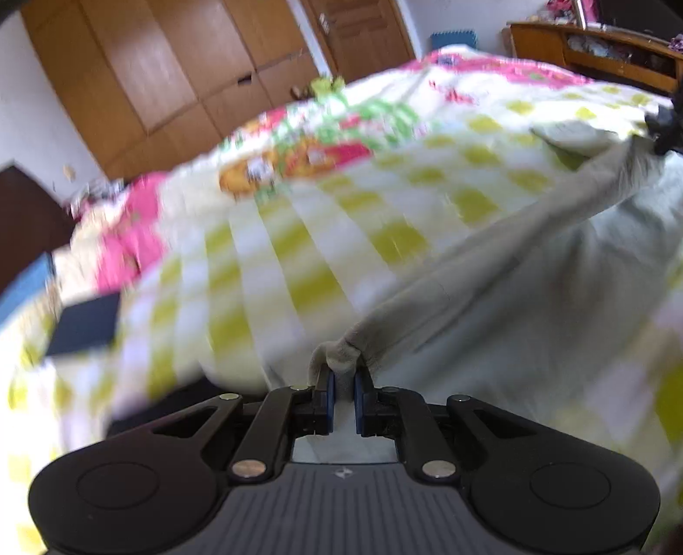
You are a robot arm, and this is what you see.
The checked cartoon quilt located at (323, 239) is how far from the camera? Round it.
about 17 inches
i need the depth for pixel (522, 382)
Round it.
about 8 inches
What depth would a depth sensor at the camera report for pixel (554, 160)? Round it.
about 16 inches
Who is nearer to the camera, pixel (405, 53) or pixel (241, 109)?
pixel (241, 109)
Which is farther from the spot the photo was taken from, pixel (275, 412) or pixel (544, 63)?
pixel (544, 63)
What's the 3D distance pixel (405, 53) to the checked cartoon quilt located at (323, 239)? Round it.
about 123 inches
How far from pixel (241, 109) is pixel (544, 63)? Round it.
about 75 inches
